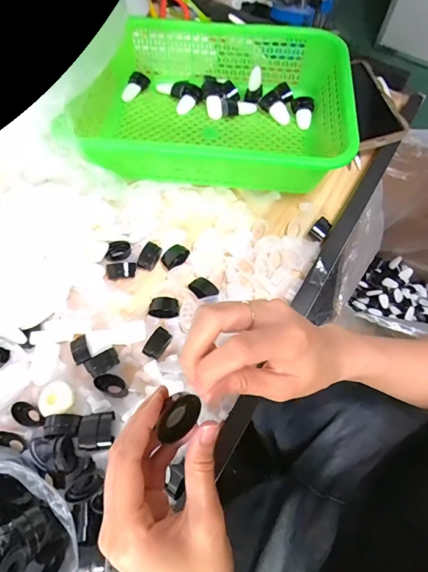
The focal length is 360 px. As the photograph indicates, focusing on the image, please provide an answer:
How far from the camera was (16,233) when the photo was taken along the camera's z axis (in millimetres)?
420

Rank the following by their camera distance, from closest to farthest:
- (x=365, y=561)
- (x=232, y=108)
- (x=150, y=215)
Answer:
(x=365, y=561), (x=150, y=215), (x=232, y=108)

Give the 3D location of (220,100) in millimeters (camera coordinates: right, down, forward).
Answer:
(10, -279, 550)

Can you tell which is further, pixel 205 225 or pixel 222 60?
pixel 222 60

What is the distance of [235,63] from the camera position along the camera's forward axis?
1.871 ft

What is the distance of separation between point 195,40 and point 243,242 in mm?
335

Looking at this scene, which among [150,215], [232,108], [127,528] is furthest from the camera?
[232,108]

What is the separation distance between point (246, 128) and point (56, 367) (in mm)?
422

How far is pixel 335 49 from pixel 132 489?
0.584 m

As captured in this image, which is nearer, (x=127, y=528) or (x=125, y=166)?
(x=127, y=528)

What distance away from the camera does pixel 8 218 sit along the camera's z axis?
0.422 meters

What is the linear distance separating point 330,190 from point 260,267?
6.15 inches

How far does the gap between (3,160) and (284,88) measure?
1.347 feet

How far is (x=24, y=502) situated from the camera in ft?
1.036

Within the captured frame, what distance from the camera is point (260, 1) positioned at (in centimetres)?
126.1

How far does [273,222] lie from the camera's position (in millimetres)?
473

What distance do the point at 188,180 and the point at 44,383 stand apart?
0.974 ft

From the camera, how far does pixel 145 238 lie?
0.455 m

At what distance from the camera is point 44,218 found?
0.420 m

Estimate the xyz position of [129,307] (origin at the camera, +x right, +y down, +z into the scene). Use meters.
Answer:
(-0.099, 0.025, 0.425)

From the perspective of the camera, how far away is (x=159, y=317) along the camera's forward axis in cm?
41.2

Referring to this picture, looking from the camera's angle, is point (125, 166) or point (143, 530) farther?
point (125, 166)

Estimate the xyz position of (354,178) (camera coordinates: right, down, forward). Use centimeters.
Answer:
(19.1, -14.6, 49.5)
